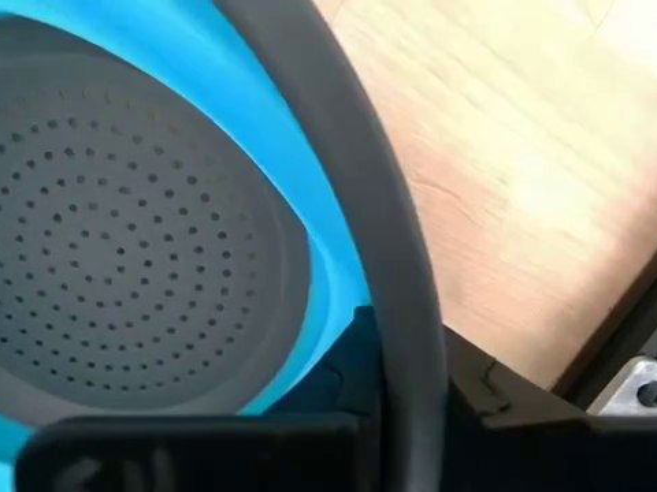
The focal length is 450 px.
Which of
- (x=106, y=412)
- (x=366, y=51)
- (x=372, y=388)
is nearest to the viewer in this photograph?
(x=372, y=388)

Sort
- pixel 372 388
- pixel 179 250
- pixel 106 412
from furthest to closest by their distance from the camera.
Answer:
pixel 106 412 → pixel 179 250 → pixel 372 388

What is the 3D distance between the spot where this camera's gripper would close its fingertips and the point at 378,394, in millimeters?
45

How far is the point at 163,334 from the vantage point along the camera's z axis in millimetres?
166

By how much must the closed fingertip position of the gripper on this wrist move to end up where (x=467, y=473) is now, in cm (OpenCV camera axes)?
(0.4, 1.3, -4.8)

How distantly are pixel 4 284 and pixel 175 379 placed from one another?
6.9cm

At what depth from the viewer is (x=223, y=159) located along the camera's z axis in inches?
5.66

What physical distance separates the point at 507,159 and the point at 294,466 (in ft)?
0.437

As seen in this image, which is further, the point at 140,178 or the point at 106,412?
the point at 106,412

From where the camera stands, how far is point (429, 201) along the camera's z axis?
0.148 metres

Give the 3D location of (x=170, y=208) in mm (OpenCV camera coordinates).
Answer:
(-52, -12, 149)

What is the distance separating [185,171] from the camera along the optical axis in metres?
0.144

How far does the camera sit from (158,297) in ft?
0.527

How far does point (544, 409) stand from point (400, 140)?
0.102 m

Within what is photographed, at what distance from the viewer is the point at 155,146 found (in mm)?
142

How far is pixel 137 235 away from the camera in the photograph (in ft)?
0.502

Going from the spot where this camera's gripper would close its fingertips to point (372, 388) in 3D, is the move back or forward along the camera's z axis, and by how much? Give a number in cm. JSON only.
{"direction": "back", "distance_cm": 4.4}

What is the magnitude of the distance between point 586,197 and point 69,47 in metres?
0.171

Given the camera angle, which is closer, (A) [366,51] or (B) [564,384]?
(A) [366,51]

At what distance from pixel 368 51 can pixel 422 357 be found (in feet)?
0.333

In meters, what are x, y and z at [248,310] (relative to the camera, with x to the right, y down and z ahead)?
(-0.029, 0.024, 0.162)

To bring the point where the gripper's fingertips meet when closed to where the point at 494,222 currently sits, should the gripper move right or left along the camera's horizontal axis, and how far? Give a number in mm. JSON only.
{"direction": "right", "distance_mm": 42}

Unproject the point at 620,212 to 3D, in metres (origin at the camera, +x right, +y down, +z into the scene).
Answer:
(0.102, -0.012, 0.150)

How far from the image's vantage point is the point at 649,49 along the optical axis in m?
0.135

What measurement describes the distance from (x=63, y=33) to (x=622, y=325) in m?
0.206

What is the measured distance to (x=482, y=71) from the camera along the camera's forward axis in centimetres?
13.6

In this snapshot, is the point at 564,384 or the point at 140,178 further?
the point at 564,384
